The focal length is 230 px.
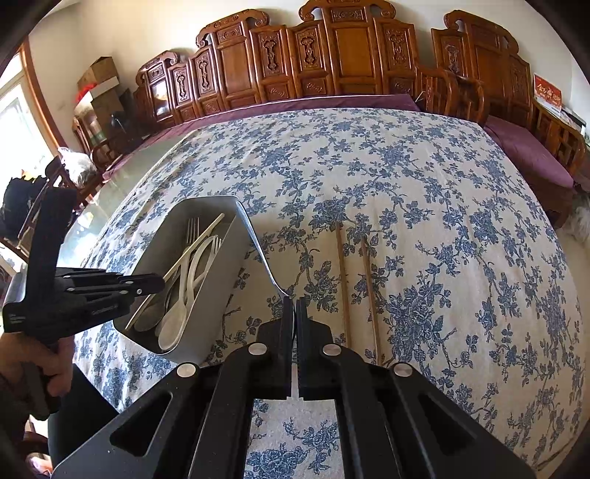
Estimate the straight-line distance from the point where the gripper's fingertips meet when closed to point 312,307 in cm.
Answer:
10.1

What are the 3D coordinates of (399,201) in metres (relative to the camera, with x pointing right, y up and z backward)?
(0.150, 0.067, -0.294)

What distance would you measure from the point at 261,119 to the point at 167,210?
0.414 metres

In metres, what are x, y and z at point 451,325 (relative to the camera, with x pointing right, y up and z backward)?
(0.158, -0.077, -0.178)

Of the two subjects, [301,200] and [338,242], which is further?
[301,200]

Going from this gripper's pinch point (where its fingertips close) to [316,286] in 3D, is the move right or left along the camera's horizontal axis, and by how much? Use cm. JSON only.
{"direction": "right", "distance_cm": 2.3}

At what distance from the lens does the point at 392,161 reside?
1.171 feet

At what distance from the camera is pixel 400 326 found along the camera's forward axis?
19.3 centimetres

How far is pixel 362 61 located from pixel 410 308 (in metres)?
1.257

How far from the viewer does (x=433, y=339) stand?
176 millimetres

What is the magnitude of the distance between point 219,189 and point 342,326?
0.325 m

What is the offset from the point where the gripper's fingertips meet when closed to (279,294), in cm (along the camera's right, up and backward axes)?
(-1.6, -1.3, -11.3)

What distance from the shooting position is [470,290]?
0.193 m

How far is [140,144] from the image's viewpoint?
136.0 centimetres

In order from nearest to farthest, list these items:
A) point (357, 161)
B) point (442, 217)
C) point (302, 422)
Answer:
1. point (302, 422)
2. point (442, 217)
3. point (357, 161)

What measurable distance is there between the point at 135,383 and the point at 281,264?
24.6 cm

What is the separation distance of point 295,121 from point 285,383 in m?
0.616

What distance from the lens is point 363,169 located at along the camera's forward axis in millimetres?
348

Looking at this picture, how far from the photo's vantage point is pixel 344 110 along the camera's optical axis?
547mm

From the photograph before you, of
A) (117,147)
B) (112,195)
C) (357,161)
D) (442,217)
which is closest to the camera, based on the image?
(442,217)

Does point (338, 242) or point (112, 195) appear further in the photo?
point (112, 195)

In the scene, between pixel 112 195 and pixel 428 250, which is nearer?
pixel 428 250

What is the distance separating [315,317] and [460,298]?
159 mm

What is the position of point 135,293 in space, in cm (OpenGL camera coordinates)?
(-15.4, -4.3, -18.0)

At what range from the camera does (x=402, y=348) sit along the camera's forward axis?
0.589ft

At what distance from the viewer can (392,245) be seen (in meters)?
0.251

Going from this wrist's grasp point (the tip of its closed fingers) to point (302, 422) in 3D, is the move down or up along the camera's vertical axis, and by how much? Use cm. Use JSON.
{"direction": "down", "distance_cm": 11.5}
